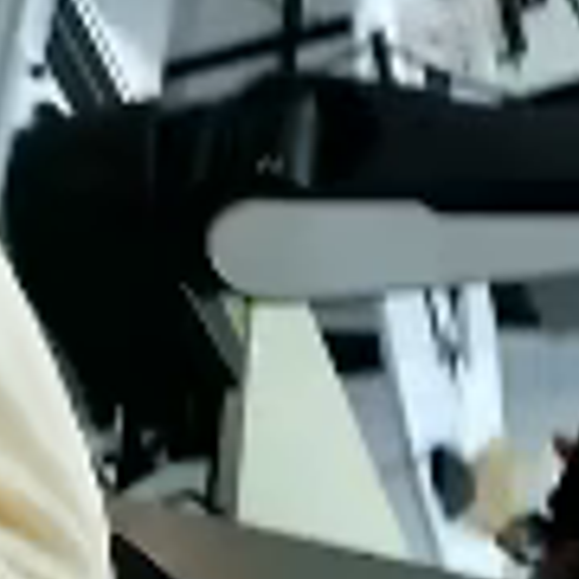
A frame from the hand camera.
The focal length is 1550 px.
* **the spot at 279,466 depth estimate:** 97.8cm
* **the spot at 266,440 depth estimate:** 96.4cm
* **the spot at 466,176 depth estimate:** 61.5cm
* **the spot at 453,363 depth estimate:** 196.4cm
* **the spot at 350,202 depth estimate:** 63.6cm
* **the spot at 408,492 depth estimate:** 162.1cm
